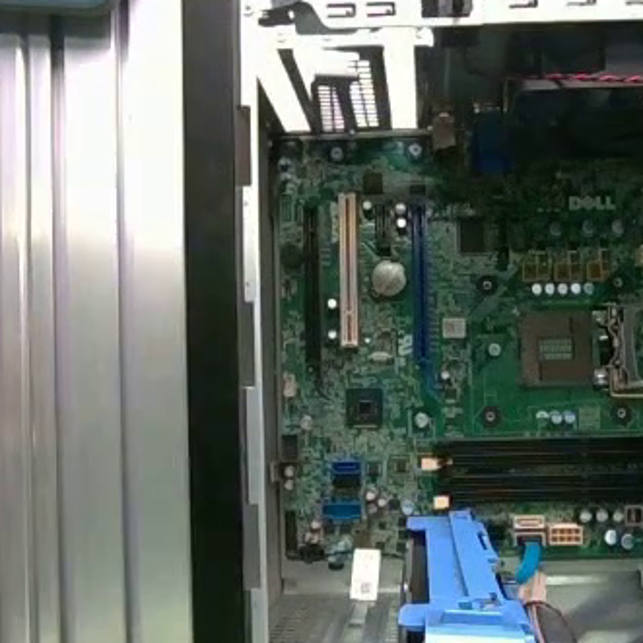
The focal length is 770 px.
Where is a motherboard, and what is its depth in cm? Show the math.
Pixel: (506, 346)
Edge pixels: (501, 171), (501, 548)
Span in the image = 548 - 171 = 377 px
True span ≈ 21.5 cm
Depth = focal length · true span / span in the image = 770 · 21.5 / 377 = 43.9 cm
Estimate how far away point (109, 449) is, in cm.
46.0
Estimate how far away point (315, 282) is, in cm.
43.6
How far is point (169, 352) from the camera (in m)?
0.461
